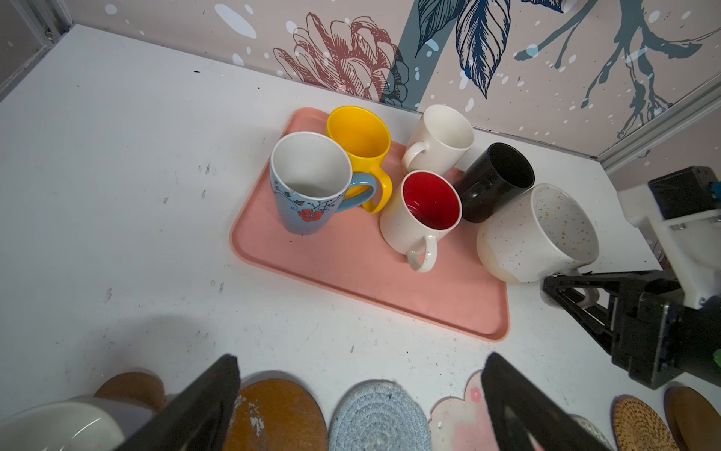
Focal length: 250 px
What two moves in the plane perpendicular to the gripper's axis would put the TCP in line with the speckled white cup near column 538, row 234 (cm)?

18.4 cm right, then 3.9 cm down

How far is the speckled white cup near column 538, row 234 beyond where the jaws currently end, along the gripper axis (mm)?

159 mm

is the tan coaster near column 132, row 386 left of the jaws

Yep

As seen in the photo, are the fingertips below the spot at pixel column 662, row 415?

Nope

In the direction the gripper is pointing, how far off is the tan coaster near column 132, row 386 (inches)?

3.0 in

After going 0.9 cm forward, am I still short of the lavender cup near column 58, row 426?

Yep

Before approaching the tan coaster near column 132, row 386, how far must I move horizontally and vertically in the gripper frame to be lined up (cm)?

19.4 cm left, then 13.0 cm down

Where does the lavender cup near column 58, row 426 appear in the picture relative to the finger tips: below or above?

Below

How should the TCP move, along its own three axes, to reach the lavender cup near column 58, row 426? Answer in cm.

17.3 cm left, then 7.8 cm down, then 2.2 cm forward

